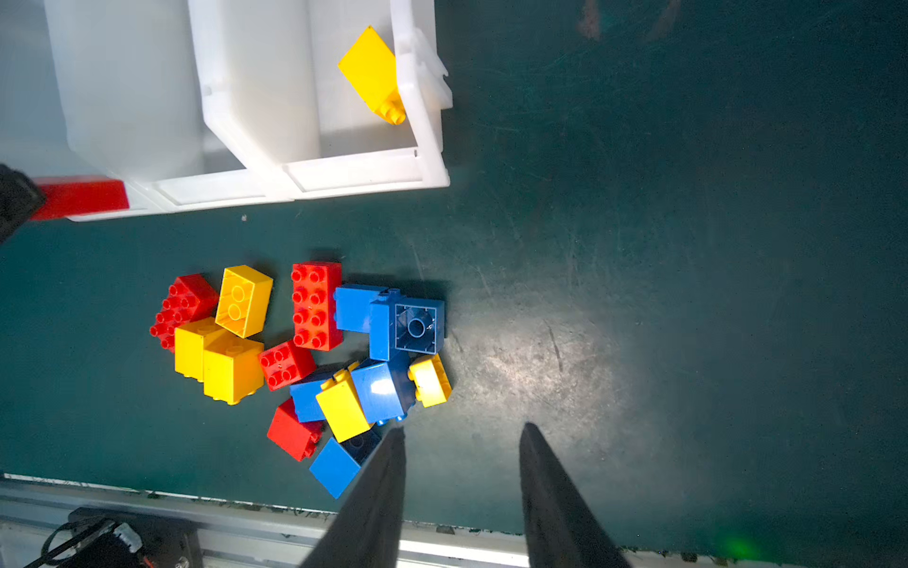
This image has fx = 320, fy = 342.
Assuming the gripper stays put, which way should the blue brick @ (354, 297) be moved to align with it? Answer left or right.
Right
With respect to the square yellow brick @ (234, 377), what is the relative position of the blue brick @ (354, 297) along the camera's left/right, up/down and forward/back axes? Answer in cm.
Right: 11 centimeters, up: 7 centimeters and back: 2 centimeters
